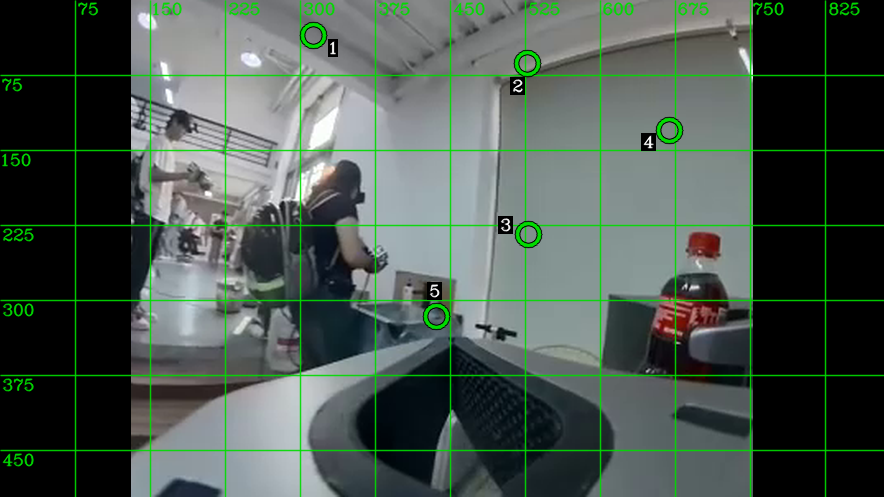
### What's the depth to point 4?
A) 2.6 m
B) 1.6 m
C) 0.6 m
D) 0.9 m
D)

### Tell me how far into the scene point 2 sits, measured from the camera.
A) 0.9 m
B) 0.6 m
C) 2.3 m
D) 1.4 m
D)

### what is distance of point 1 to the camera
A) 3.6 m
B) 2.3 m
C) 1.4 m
C)

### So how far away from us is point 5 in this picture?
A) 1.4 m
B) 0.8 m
A)

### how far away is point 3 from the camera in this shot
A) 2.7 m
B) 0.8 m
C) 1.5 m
C)

